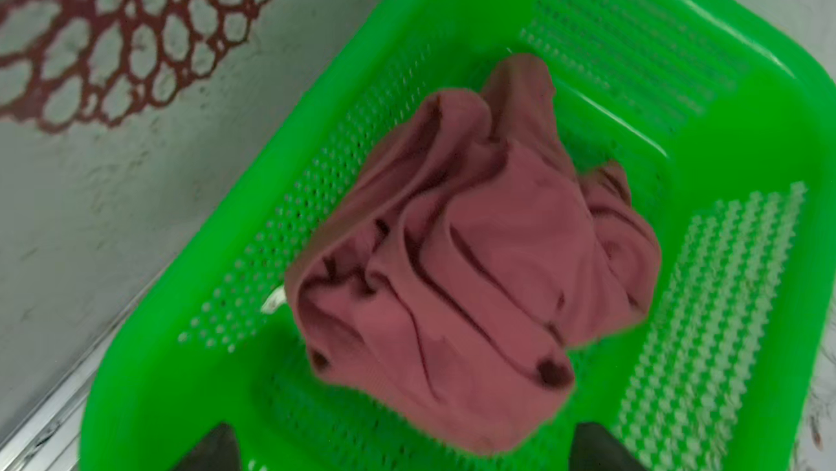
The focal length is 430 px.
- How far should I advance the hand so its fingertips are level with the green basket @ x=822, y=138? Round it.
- Looks like 17 centimeters.
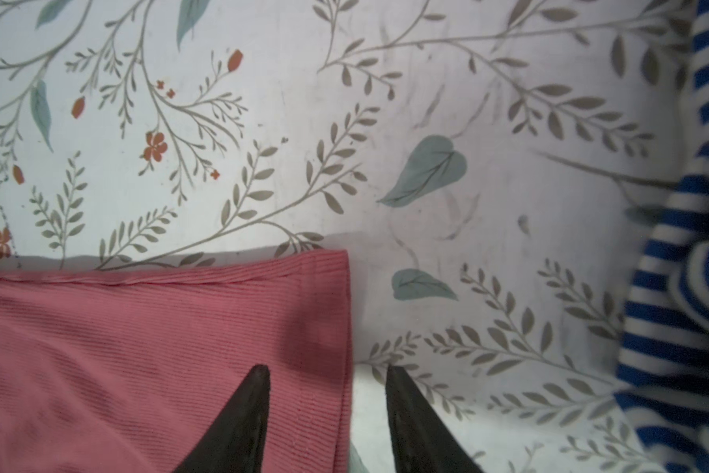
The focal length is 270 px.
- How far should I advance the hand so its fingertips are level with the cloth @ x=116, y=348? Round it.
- Looks like 3 centimeters.
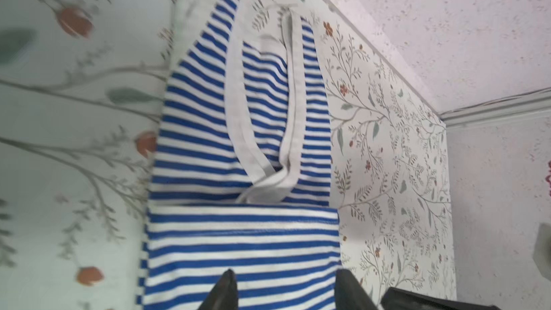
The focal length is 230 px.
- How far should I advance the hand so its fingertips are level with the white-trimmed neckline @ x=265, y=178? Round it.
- Looks like 11 centimeters.
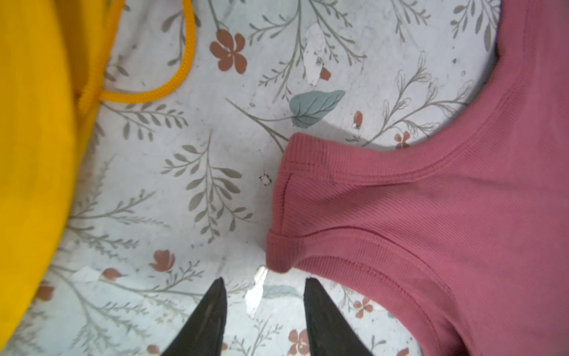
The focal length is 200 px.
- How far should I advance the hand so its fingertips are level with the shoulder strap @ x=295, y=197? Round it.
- Looks like 3 centimeters.
